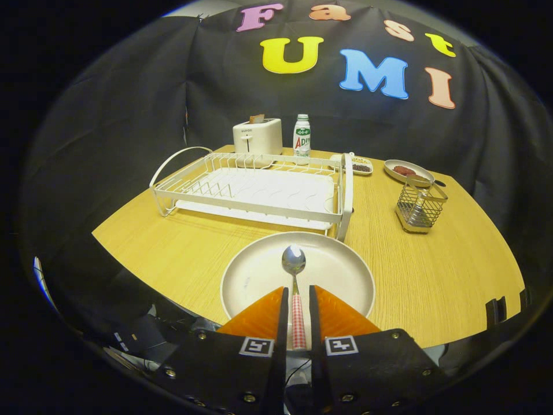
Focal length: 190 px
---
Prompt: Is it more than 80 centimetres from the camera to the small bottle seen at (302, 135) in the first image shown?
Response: no

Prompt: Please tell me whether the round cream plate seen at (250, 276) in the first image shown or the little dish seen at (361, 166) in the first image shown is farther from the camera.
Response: the little dish

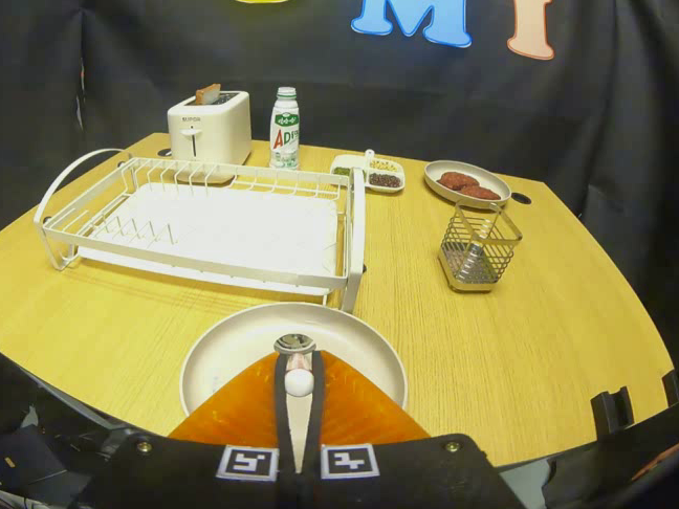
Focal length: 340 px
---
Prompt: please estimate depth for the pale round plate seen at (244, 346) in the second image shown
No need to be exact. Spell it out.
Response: thirty-two centimetres

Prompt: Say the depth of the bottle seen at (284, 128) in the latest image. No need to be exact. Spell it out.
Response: fifty-nine centimetres

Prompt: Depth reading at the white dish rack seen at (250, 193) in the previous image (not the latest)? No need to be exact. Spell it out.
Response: forty-six centimetres

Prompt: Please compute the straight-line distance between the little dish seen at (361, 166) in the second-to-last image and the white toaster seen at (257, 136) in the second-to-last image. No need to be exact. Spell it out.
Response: thirty-six centimetres

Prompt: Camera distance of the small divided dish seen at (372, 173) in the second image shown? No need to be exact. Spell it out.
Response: sixty-nine centimetres

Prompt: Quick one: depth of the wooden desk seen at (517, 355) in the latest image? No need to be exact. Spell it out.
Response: thirty-four centimetres

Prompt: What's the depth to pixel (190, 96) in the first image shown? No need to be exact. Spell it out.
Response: eighty-four centimetres

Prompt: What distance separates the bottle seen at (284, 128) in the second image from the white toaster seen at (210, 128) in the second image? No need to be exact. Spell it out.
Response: fourteen centimetres

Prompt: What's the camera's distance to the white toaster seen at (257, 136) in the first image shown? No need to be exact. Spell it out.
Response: fifty-three centimetres

